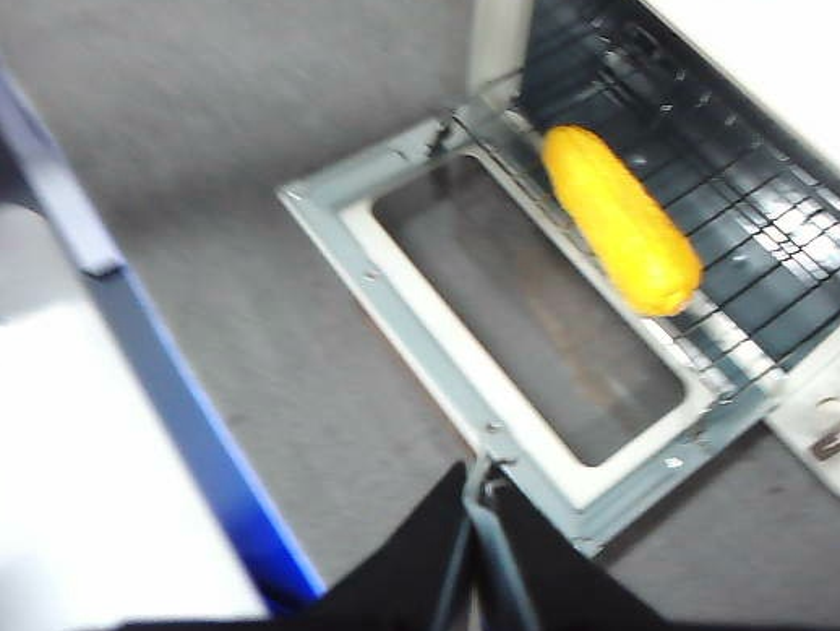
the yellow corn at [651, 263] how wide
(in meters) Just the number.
0.039
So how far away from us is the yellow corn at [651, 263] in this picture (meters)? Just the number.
0.367
